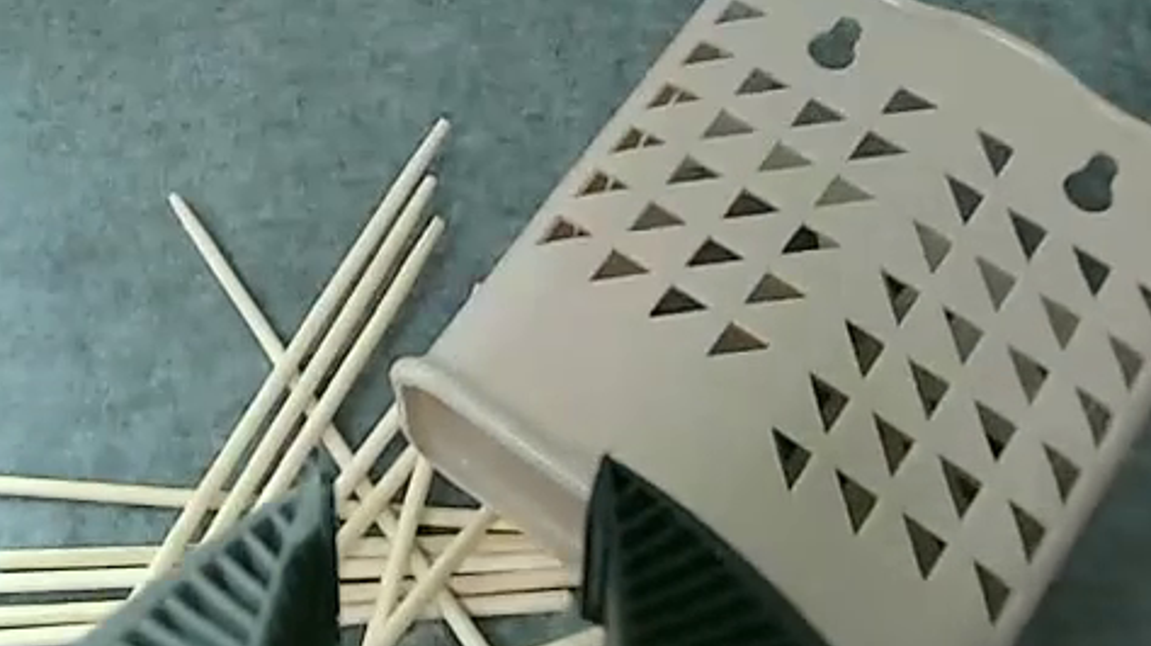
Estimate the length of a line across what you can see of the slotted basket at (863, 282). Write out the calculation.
Actual span ≈ 13.6 cm
Edge pixels: (567, 176), (1109, 480)
Apparent span = √((1109 - 567)² + (480 - 176)²) = 621 px
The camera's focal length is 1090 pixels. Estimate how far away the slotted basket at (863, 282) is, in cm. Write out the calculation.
Distance = focal length · actual span / apparent span = 1090 · 13.6 / 621 = 23.9 cm
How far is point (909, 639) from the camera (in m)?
0.219
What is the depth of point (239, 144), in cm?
39.9
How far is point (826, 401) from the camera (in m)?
0.245
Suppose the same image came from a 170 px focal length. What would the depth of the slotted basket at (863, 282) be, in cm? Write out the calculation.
Distance = focal length · actual span / apparent span = 170 · 13.6 / 621 = 3.7 cm
